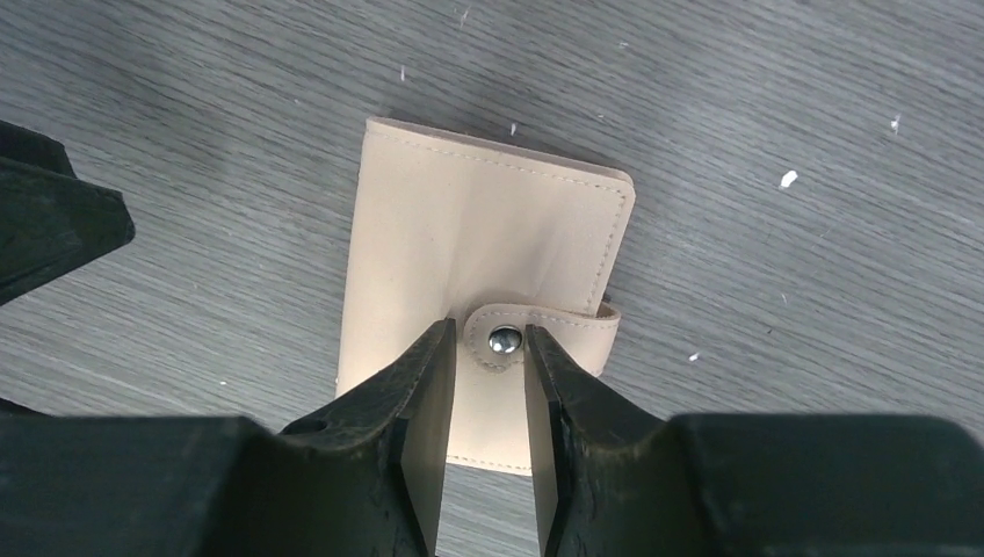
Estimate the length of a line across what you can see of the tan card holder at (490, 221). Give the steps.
True size: about 8.2 cm
Opposite edges: (347, 279), (618, 324)
Size in the image = sqrt((618 - 347)^2 + (324 - 279)^2) = 275 px
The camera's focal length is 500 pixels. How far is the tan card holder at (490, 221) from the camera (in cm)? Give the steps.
Depth = focal length * true size / size in the image = 500 * 8.2 / 275 = 14.9 cm
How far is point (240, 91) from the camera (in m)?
0.146
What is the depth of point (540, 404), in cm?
10.3
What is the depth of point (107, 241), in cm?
11.5
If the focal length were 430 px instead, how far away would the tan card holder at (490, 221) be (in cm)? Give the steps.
Depth = focal length * true size / size in the image = 430 * 8.2 / 275 = 12.8 cm
